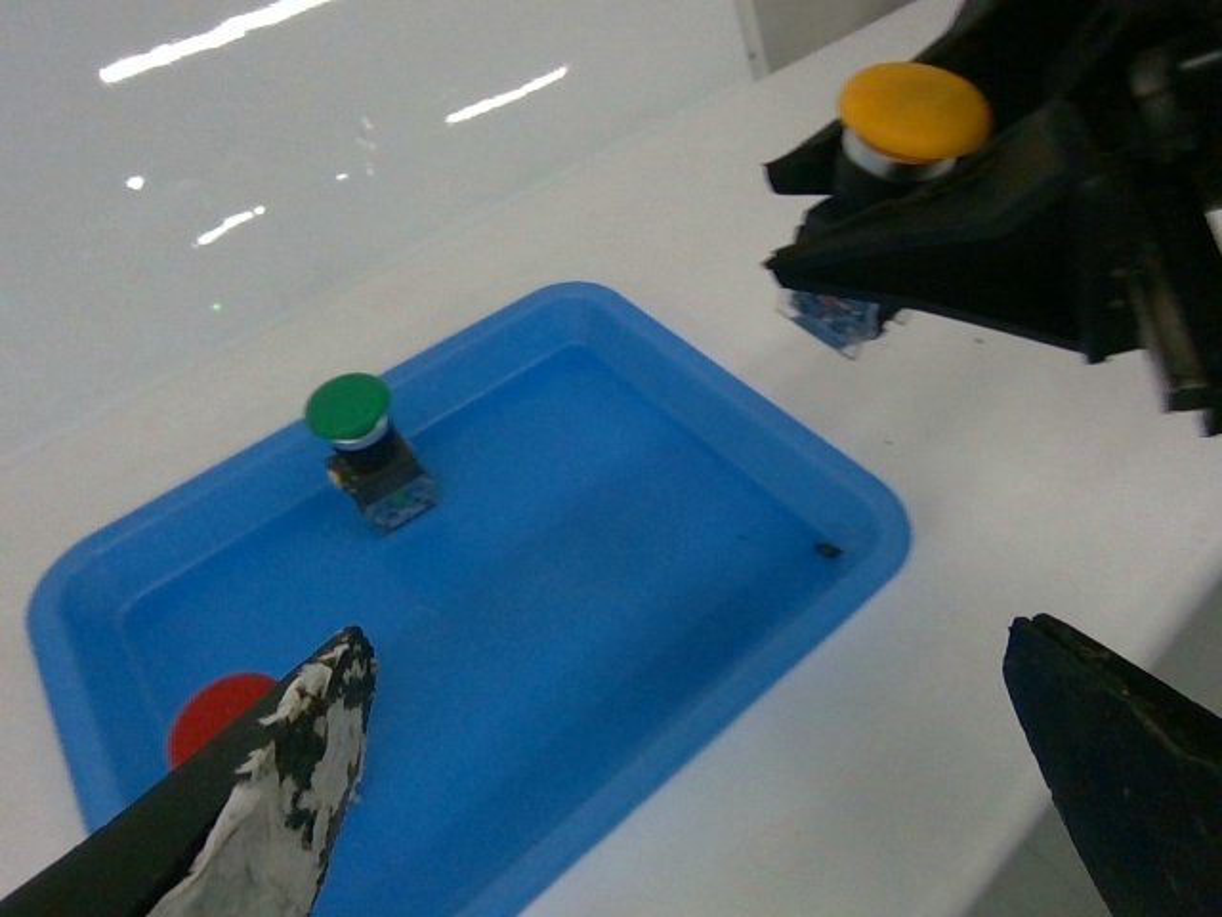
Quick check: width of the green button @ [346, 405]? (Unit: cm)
3.6 centimetres
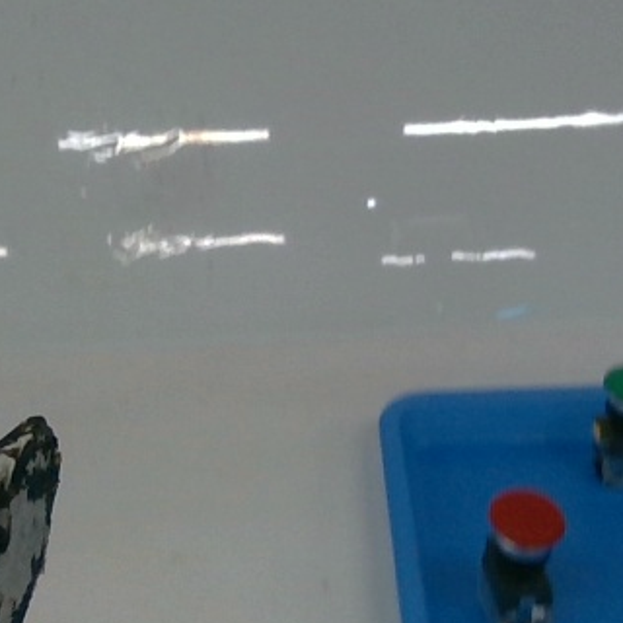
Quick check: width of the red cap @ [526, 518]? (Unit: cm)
3.6 centimetres
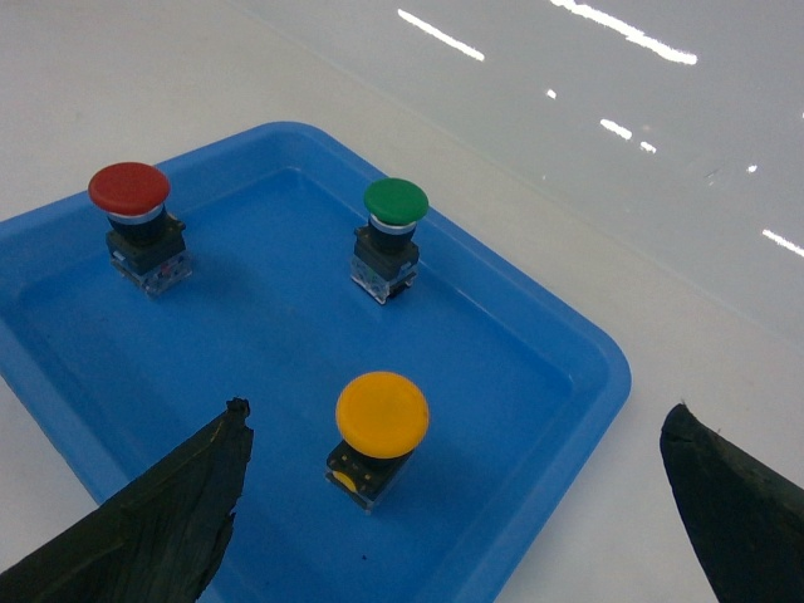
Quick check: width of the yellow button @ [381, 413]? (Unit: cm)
3.8 centimetres
